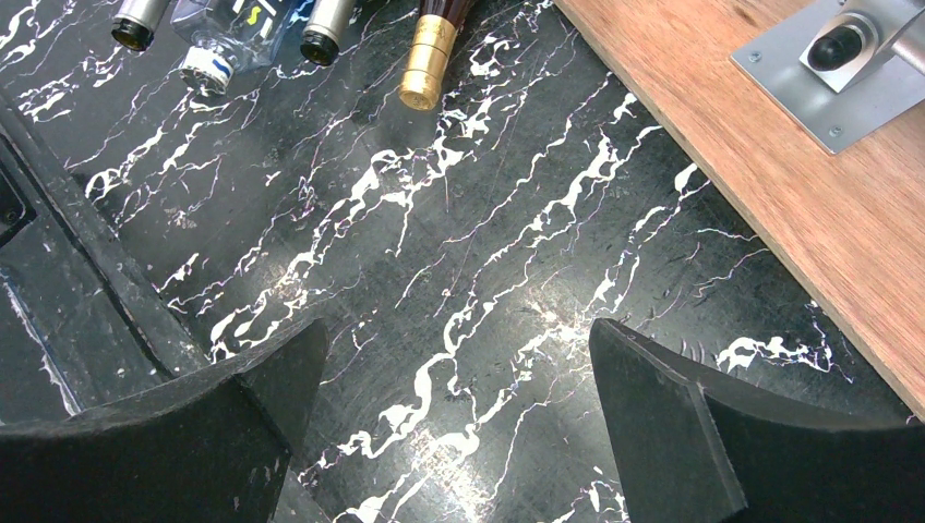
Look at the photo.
The gap between the jaw tips and the metal bracket seen at [839, 117] is about 0.320m.
With the gripper as reference, the labelled bottle seen at [143, 22] sits to the left.
In the gripper's forward direction, the gap from the tips to the labelled bottle seen at [143, 22] measures 0.338m.
